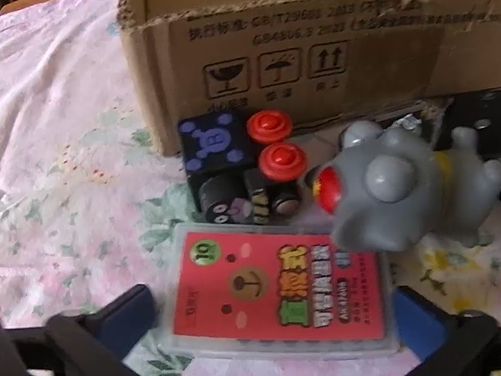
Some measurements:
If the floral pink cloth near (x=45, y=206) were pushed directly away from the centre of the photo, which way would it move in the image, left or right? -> Left.
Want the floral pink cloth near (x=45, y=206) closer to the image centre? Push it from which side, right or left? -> Left.
